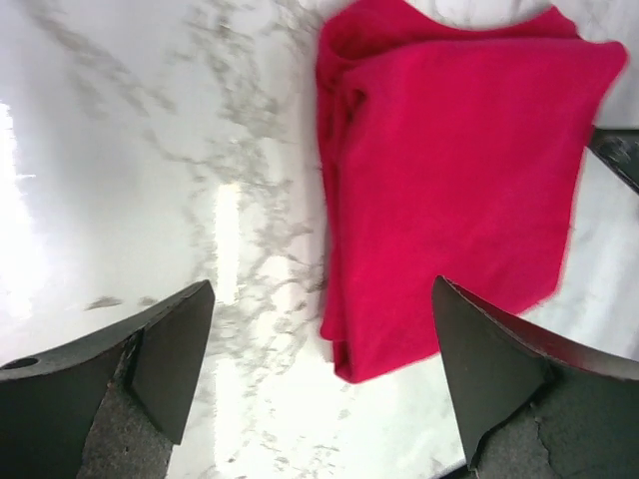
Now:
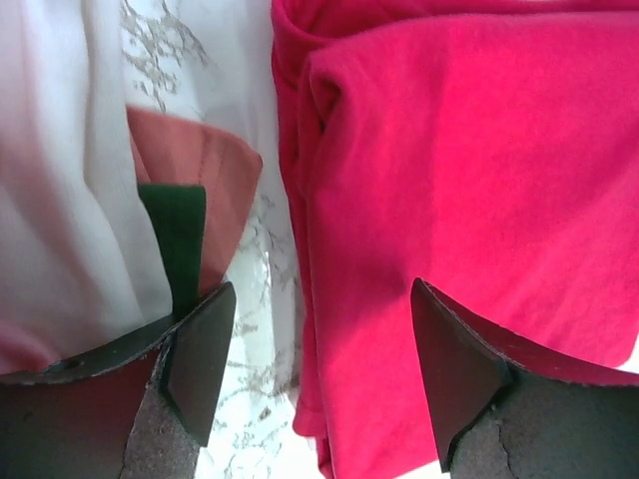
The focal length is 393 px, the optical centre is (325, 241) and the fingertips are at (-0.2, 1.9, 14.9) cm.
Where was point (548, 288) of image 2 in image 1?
[494, 232]
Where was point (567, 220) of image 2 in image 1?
[506, 183]
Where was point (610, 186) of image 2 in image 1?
[537, 160]
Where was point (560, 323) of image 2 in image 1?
[504, 259]
